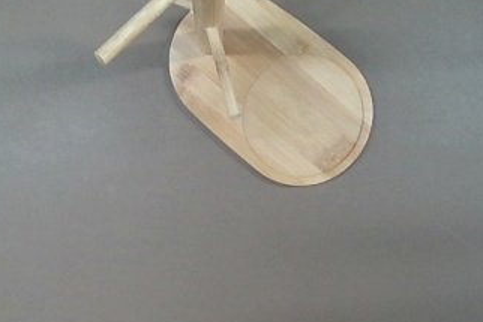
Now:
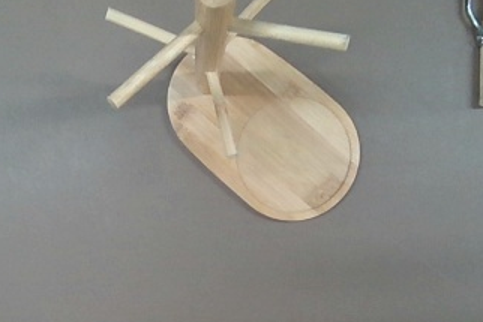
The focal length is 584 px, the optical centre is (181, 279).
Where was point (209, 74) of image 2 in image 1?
[209, 30]
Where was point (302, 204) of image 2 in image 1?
[312, 168]
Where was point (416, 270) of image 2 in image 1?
[433, 234]
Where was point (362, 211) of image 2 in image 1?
[376, 174]
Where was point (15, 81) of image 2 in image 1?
[11, 47]
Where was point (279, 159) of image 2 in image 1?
[288, 121]
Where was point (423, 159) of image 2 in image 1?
[441, 117]
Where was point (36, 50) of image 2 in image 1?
[32, 13]
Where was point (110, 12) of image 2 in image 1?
out of view
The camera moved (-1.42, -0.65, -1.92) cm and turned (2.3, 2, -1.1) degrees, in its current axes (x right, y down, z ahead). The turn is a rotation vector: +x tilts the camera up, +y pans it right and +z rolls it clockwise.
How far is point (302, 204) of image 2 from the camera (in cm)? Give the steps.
In image 1: (312, 168)
Lens distortion: small
Without the rotation = (312, 168) rotated by (-2.3, -2, 1.1) degrees = (292, 195)
Disparity in x = 292 - 302 = -10 px
Pixels from centre = 292 - 181 = 111 px
Depth = (focal length * move right - pixels from centre * move ahead) / disparity = (584 * (-1.42) - 111 * (-1.92)) / (-10) = (-829.28 - (-213.12)) / (-10) = -616.16 / (-10) = 61.6 cm
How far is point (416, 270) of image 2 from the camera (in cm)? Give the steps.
In image 1: (433, 234)
Lens distortion: small
Without the rotation = (433, 234) rotated by (-2.3, -2, 1.1) degrees = (409, 263)
Disparity in x = 409 - 416 = -7 px, too small to triangulate
Depth by eye ≈ 62.8 cm
